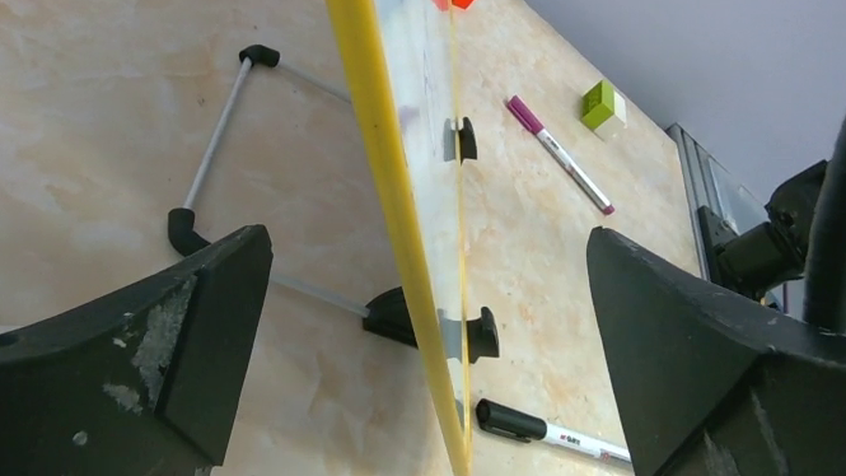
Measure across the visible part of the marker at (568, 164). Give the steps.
Actual size ≈ 14.2 cm
Edges: (510, 99), (612, 212)
Apparent size = sqrt((612 - 510)^2 + (212 - 99)^2) = 152 px
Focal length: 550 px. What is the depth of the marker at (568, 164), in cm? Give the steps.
Depth = focal length * actual size / apparent size = 550 * 14.2 / 152 = 51.4 cm
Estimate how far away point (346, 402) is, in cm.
24.0
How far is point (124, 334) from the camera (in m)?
0.080
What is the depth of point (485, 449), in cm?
27.1
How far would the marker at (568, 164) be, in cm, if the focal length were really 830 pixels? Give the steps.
Depth = focal length * actual size / apparent size = 830 * 14.2 / 152 = 77.5 cm
